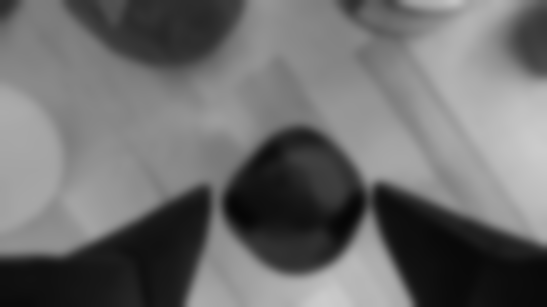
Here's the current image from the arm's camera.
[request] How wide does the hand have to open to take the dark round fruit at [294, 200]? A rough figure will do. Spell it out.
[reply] Forty-eight millimetres
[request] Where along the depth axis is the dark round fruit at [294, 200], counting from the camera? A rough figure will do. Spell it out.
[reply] Ninety-one millimetres
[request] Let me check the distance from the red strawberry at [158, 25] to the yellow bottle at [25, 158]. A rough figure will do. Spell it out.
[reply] Eighty-four millimetres
